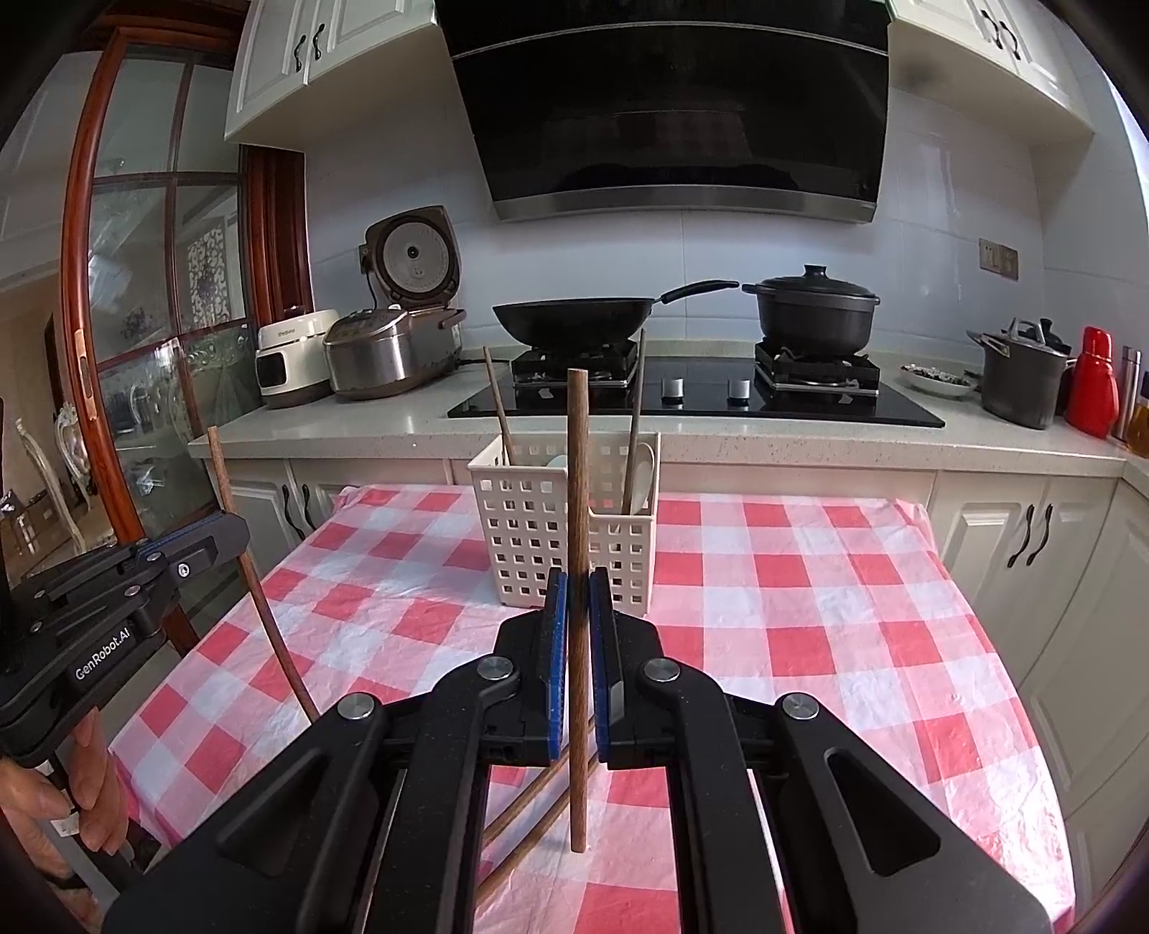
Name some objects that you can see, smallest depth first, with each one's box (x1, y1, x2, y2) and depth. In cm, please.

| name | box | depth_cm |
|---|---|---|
| white plastic basket | [468, 433, 661, 616] | 35.3 |
| black cooking pot | [742, 265, 880, 356] | 62.5 |
| white plate | [901, 364, 975, 399] | 65.9 |
| black gas stove | [447, 341, 944, 427] | 68.6 |
| black wok | [493, 280, 740, 355] | 72.4 |
| white kitchen appliance | [256, 310, 340, 408] | 89.6 |
| silver rice cooker | [323, 206, 465, 399] | 99.1 |

